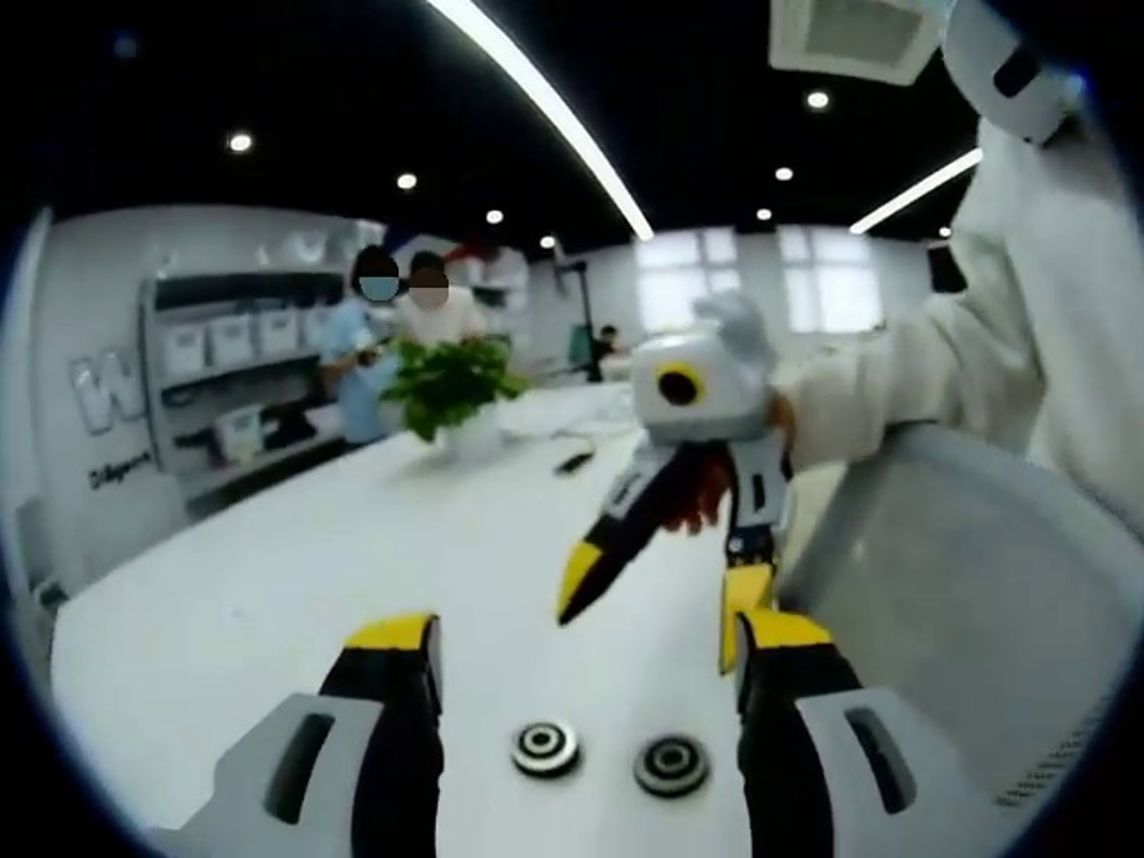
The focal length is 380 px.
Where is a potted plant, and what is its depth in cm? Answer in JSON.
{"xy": [451, 385], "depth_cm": 78.5}
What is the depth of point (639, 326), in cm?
498.6
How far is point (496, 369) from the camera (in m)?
0.826
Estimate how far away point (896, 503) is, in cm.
20.8
